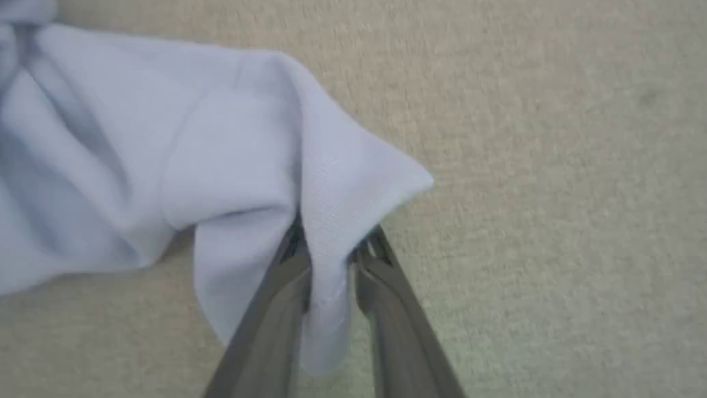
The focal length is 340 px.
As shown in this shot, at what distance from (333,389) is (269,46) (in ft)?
0.453

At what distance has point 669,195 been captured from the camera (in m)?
0.141

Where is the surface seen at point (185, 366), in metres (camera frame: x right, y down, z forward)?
(-0.058, 0.058, 0.113)

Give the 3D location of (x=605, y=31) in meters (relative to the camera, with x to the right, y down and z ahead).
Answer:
(0.116, -0.077, 0.158)

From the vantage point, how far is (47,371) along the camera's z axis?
108mm

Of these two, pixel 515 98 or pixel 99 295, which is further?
pixel 515 98

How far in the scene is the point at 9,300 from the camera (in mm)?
112

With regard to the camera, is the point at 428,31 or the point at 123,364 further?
the point at 428,31

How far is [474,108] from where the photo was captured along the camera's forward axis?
5.60 inches

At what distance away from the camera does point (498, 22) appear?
0.154 meters

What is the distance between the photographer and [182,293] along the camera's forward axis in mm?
118

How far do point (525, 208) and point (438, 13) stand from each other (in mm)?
94

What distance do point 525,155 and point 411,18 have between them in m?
0.079

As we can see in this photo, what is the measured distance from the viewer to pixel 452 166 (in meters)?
0.135

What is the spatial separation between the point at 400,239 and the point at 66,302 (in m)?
0.126

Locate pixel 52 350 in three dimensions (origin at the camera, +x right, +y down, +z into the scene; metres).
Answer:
(-0.108, 0.055, 0.110)

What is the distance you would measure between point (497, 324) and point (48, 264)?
0.528 ft

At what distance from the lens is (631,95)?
151mm

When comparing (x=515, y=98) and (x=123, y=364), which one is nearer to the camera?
(x=123, y=364)

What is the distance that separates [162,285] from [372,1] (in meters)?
0.151

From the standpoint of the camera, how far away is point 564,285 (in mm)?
129
